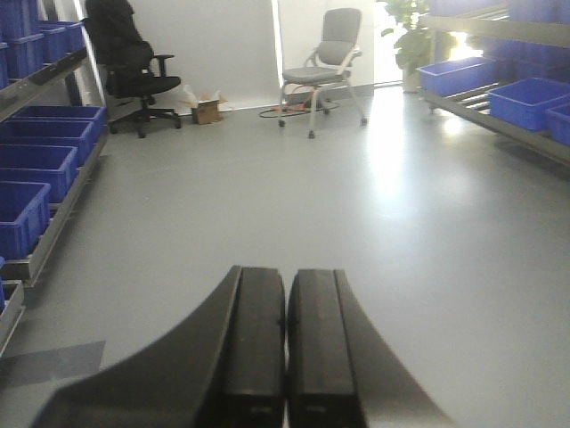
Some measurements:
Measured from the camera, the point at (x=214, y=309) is 0.101 m away.
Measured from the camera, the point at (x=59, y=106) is 2.996 m away.
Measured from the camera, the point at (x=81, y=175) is 2.402 m away.
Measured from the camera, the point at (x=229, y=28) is 4.131 m away.
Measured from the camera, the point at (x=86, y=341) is 1.532 m away.
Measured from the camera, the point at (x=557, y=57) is 2.704 m away.
